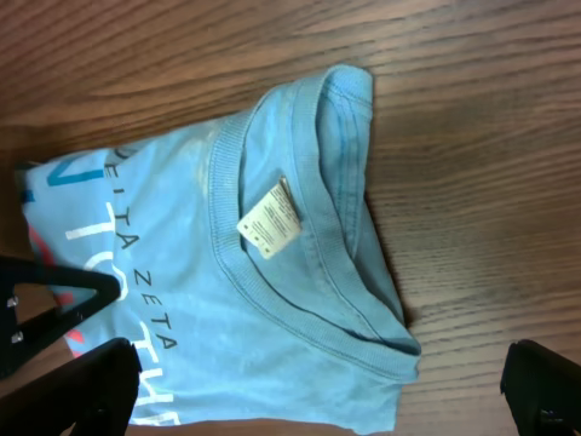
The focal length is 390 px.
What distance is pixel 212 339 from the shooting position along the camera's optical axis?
265mm

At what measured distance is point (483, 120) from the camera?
19.5 centimetres

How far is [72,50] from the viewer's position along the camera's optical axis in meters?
0.250

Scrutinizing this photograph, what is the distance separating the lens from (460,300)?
0.753 ft

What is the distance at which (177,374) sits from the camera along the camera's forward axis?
11.10 inches

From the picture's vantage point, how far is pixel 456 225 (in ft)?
0.709

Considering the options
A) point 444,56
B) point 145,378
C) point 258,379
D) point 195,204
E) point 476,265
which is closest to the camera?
point 444,56

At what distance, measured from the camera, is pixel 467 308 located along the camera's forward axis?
230 millimetres

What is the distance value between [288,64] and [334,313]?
0.146m

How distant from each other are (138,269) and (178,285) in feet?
0.104

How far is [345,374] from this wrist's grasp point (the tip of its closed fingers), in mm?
171

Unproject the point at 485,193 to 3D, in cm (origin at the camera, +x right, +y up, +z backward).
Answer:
(10.7, 1.4, -20.6)

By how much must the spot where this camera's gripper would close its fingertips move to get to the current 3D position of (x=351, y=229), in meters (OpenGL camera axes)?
(0.028, 0.028, -0.129)

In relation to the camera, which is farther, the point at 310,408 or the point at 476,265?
the point at 310,408

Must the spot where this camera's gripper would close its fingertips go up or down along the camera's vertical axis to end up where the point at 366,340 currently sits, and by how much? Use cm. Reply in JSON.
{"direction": "down", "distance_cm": 4.2}

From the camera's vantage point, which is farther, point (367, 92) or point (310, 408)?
point (310, 408)

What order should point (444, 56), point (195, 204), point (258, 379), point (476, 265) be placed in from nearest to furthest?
point (444, 56) < point (476, 265) < point (195, 204) < point (258, 379)

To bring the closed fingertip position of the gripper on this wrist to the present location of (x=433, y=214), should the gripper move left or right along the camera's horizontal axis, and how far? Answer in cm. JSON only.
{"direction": "right", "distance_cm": 7.4}

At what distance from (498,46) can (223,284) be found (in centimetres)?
20.1

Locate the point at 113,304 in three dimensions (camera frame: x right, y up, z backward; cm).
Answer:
(-12.4, -6.1, -28.5)

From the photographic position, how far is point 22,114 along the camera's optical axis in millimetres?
276

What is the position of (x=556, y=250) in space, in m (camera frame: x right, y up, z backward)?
(0.146, -0.018, -0.204)

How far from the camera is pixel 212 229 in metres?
0.239

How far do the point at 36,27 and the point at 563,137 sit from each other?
31.0 centimetres

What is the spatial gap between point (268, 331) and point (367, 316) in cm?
6.5

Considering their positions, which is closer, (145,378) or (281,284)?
(281,284)

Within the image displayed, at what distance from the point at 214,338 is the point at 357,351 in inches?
3.71
